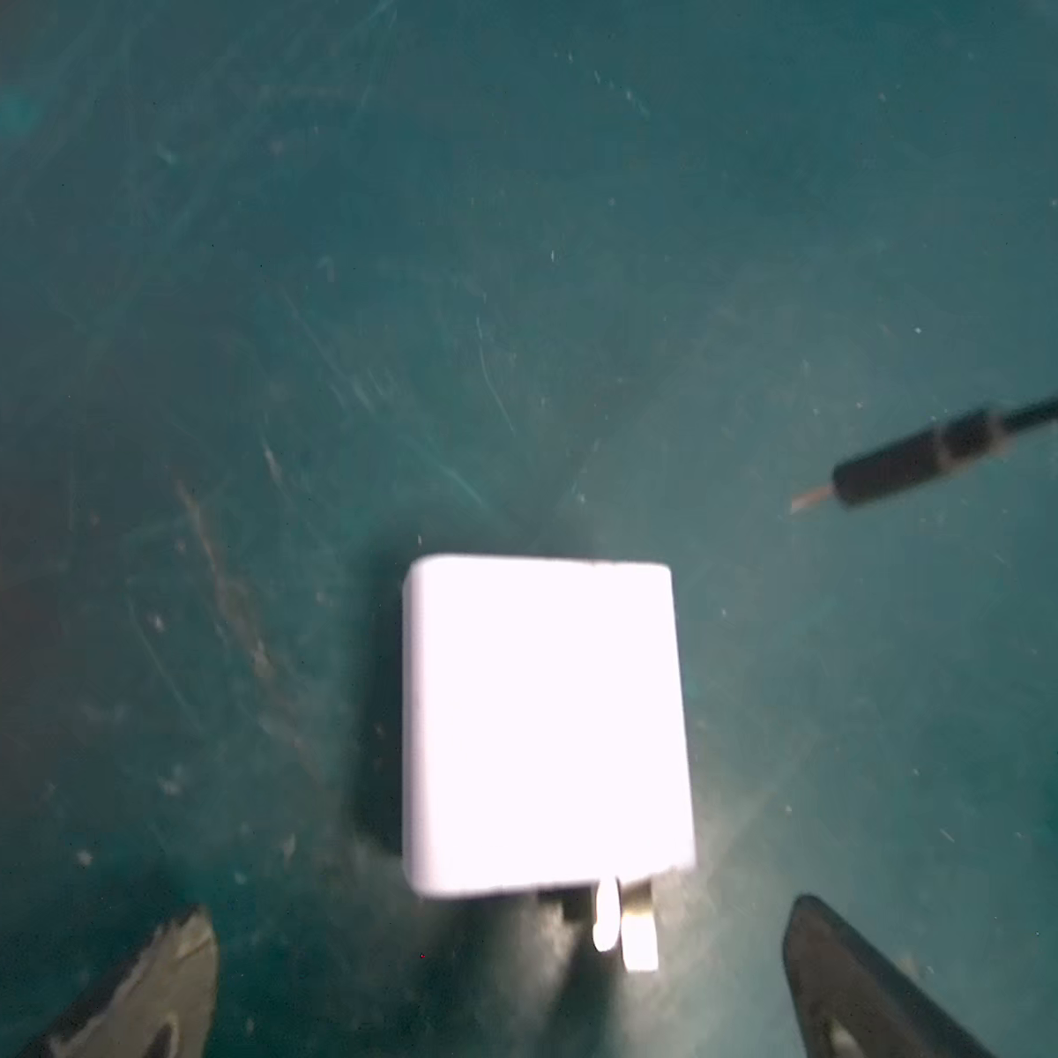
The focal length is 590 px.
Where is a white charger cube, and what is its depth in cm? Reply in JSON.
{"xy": [543, 722], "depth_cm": 9.7}
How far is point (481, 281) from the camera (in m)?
0.144
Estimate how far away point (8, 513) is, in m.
0.109
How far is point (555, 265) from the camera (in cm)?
15.0
